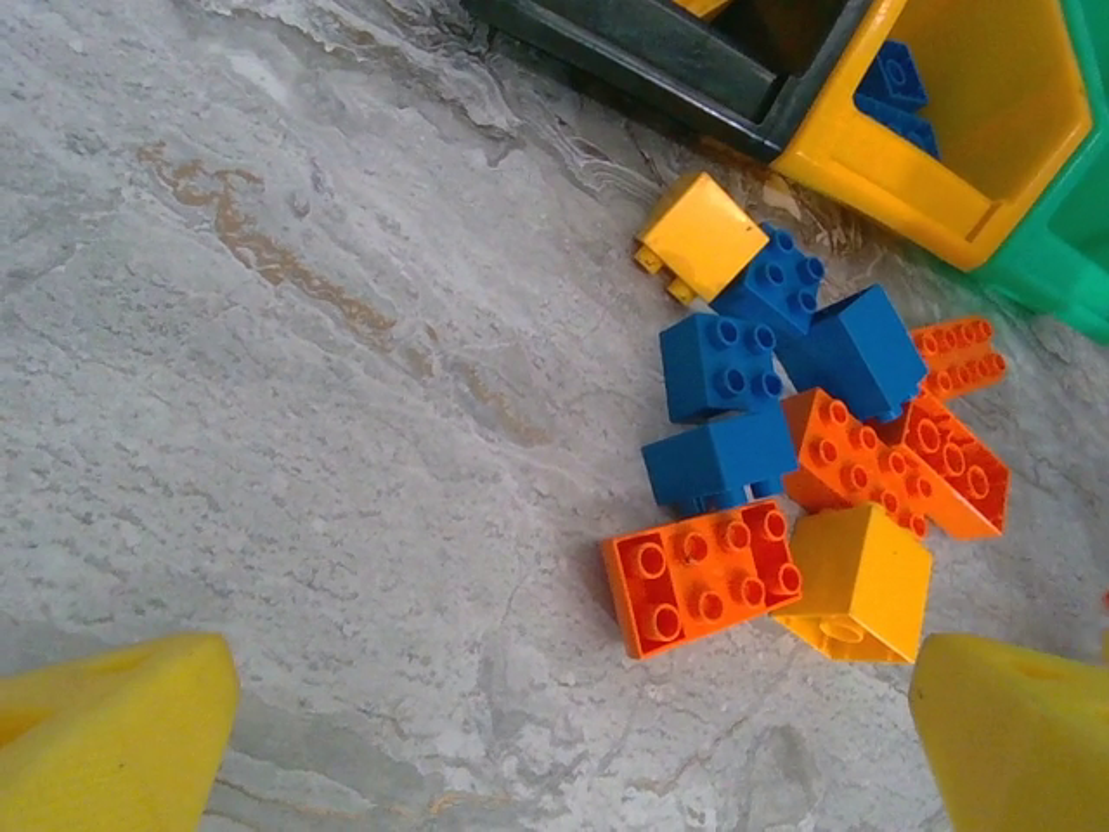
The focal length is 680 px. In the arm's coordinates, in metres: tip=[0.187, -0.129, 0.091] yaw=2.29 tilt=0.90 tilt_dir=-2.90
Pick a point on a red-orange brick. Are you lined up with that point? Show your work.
Red-orange brick: at (702, 576)
Going straight down, the gripper lands at: (396, 660)
Gap right in the picture ≈ 0.079 m
Gap up in the picture ≈ 0.022 m
Picture right, in the arm's axes = (cos(yaw), sin(yaw)) = (cos(2.29), sin(2.29)) = (-0.659, 0.752)
Picture up, in the arm's axes = (-sin(yaw), cos(yaw)) = (-0.752, -0.659)
Move = gap right * picture right + gap up * picture up = 0.079 * (-0.659, 0.752) + 0.022 * (-0.752, -0.659) = (-0.069, 0.045) m
New position = tip + move = (0.187, -0.129) + (-0.069, 0.045) = (0.118, -0.084) m
Distance to move = sqrt((-0.069)^2 + 0.045^2) = 0.082 m
Lined up (within 0.02 m)? 0.082 >= 0.02, so no
